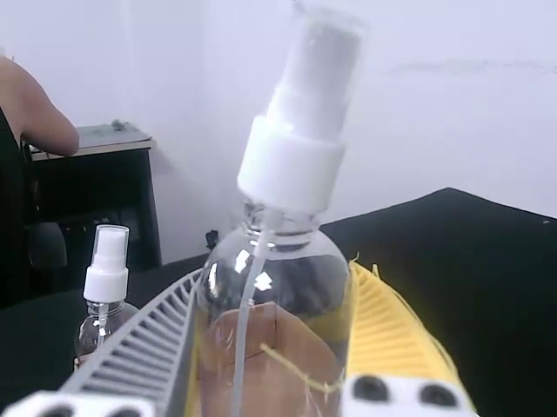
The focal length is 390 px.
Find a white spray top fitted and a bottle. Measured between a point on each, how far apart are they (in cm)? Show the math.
White spray top fitted: pixel (107, 273), depth ≈ 23.1 cm
Bottle: pixel (105, 291), depth ≈ 23.3 cm
Offset in the image plane ≈ 1.1 cm
Depth offset = 23.3 − 23.1 = 0.2 cm
Total distance = √(offset in the image plane² + depth offset²) = √(1.1² + 0.2²) = 1.1 cm
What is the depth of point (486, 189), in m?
0.70
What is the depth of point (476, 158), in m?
0.71
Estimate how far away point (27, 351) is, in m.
0.37
